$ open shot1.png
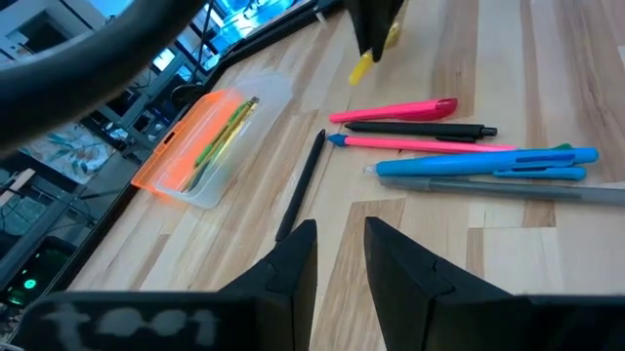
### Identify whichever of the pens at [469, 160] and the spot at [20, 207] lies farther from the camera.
The spot at [20, 207].

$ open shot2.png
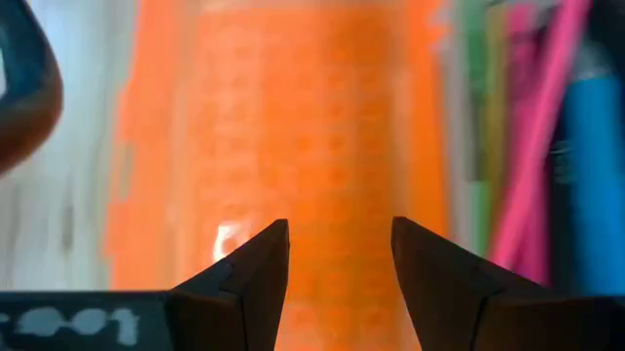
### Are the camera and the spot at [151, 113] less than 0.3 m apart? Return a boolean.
True

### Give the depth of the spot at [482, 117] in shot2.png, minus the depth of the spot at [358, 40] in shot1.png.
-0.20 m.

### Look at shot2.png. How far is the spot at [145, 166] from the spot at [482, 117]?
Approximately 0.17 m.

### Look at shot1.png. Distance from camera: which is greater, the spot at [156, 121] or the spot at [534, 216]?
The spot at [156, 121].

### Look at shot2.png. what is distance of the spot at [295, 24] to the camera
Approximately 0.17 m.

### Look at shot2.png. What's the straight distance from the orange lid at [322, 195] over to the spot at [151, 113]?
Approximately 0.11 m.

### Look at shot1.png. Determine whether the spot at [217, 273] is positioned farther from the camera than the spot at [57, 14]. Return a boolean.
False

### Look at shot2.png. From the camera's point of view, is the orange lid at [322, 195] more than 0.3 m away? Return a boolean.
False

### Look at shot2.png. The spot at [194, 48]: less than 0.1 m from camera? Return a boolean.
False

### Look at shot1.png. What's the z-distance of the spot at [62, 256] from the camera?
Approximately 2.35 m.

